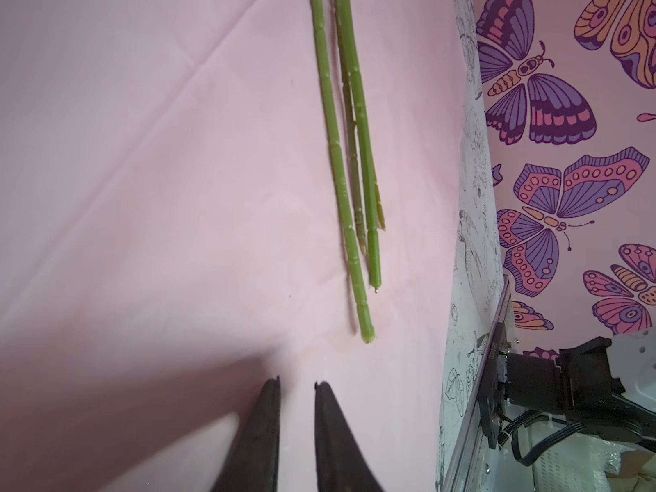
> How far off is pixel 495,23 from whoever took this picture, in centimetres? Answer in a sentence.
Measured from the camera, pixel 495,23 is 59.6 centimetres away.
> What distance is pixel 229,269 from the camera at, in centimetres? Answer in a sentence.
Pixel 229,269 has a depth from the camera of 8.3 centimetres.
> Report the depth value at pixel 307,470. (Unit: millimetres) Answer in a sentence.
Relative to the camera, pixel 307,470 sits at a depth of 109 millimetres.
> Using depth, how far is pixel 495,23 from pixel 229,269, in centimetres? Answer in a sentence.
The real-world distance between pixel 495,23 and pixel 229,269 is approximately 76.2 centimetres.
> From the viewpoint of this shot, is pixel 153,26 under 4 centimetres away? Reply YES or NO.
NO
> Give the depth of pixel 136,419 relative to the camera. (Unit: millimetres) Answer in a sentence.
The camera sees pixel 136,419 at a depth of 62 millimetres.
